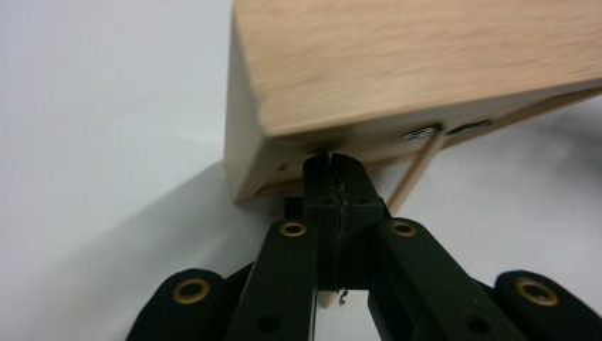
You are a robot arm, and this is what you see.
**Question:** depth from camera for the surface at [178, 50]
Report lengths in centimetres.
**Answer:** 21.9 cm

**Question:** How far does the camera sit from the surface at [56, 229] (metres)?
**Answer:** 0.142 m

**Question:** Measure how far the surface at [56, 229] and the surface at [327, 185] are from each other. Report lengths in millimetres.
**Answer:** 136 mm

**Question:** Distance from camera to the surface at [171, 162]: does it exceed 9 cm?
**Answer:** yes

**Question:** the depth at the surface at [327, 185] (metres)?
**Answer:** 0.085 m

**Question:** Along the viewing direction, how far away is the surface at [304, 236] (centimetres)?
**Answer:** 7.0 cm

